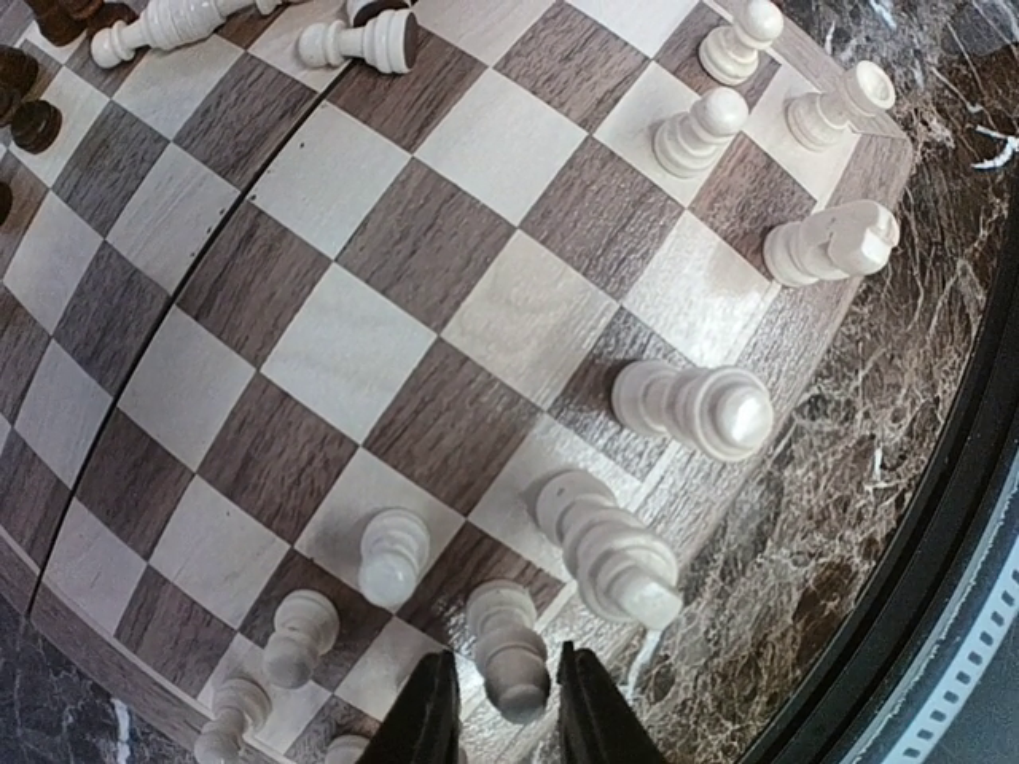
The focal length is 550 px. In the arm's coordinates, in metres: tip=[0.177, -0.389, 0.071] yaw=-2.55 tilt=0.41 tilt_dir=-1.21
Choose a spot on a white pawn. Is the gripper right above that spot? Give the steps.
White pawn: pixel (691, 142)
Where the gripper would land: (508, 674)
Offset right in the image: about 0.046 m
Offset up in the image: about 0.109 m
Image right, in the arm's axes = (cos(yaw), sin(yaw)) = (cos(-2.55), sin(-2.55)) = (-0.830, -0.558)
Image up, in the arm's axes = (-sin(yaw), cos(yaw)) = (0.558, -0.830)
Move = offset right * image right + offset up * image up = 0.046 * (-0.830, -0.558) + 0.109 * (0.558, -0.830) = (0.023, -0.116) m
Goal = tip + move = (0.177, -0.389) + (0.023, -0.116) = (0.200, -0.505) m
Distance to move = sqrt(0.023^2 + (-0.116)^2) = 0.118 m
Lined up (within 0.02 m)? 0.118 >= 0.02, so no
